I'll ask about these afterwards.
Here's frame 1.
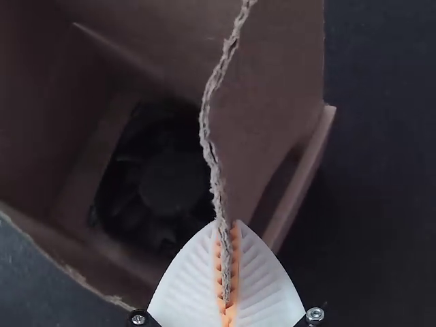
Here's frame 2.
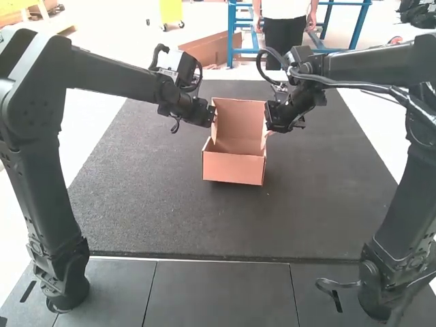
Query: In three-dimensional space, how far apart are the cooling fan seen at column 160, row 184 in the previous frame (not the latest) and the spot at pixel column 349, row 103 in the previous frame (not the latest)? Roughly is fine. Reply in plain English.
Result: About 0.14 meters.
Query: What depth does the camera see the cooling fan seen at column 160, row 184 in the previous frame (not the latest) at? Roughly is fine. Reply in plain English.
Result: 0.24 meters from the camera.
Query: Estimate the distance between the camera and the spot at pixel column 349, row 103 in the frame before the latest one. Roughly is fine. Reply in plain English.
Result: About 0.24 meters from the camera.
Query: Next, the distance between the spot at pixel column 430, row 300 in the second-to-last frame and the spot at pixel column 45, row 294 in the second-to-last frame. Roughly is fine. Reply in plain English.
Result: Roughly 0.34 meters in a straight line.
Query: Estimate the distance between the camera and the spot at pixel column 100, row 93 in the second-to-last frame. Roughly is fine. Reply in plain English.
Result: It's about 0.27 meters away.
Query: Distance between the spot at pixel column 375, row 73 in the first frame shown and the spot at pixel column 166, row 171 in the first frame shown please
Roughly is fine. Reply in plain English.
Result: Approximately 0.16 meters.
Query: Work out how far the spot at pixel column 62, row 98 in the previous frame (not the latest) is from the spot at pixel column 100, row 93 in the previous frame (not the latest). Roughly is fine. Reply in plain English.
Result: roughly 0.04 meters
